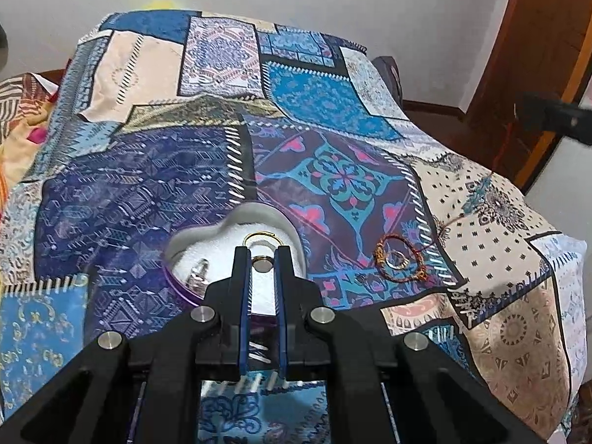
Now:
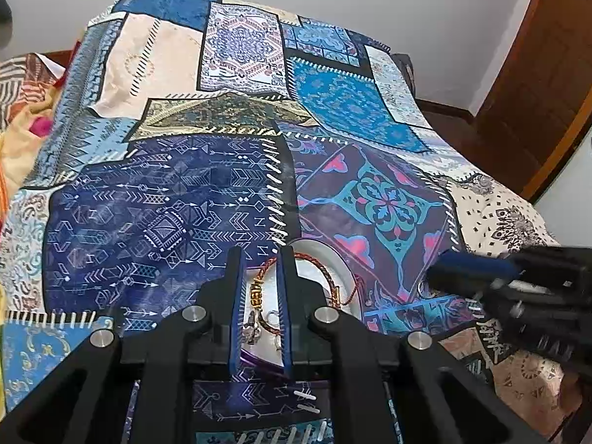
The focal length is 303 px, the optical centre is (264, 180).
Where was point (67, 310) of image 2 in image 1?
[53, 276]
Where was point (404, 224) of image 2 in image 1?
[361, 195]
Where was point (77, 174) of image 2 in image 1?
[66, 165]
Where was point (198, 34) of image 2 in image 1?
[179, 46]
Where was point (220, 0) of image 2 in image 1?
[199, 14]
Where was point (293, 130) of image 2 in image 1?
[257, 120]
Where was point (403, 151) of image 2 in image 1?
[375, 139]
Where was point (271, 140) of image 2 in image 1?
[234, 128]
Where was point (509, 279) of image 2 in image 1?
moved
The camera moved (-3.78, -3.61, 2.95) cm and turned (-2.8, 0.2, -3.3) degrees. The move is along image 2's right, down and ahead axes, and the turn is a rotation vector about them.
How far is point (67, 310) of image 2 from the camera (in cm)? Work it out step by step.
Match in image 1: (53, 276)
Lens distortion: too large to triangulate
Depth by eye ≈ 17.3 cm
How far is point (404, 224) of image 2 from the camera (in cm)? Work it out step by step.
Match in image 1: (361, 195)
Lens distortion: too large to triangulate
Depth by eye ≈ 26.4 cm
